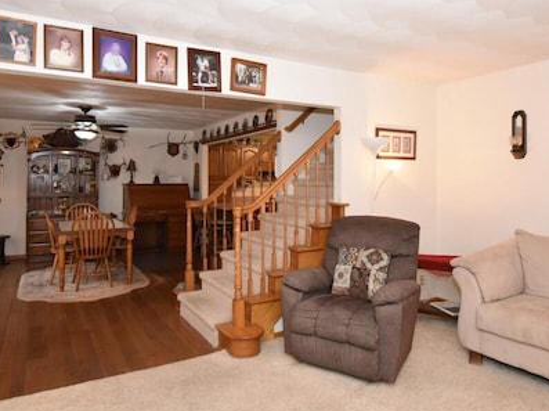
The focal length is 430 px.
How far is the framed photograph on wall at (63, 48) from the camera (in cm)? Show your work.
Opposite edges: (63, 26), (63, 70)
True size ≈ 31.0 cm
Size in pixels = 70 − 26 = 44 px
Distance = focal length × true size ÷ size in pixels = 430 × 31.0 ÷ 44 = 303.0 cm
